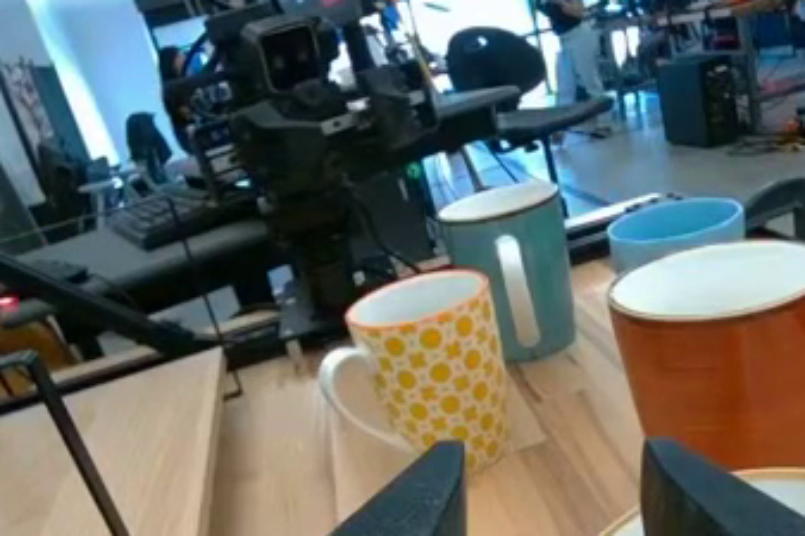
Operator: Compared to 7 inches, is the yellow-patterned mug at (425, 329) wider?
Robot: No
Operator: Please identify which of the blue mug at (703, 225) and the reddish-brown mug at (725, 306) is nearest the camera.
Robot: The reddish-brown mug
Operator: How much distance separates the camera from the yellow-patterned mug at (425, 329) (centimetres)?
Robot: 41.8 centimetres
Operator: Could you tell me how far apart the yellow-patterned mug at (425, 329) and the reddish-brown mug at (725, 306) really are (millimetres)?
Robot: 170 millimetres
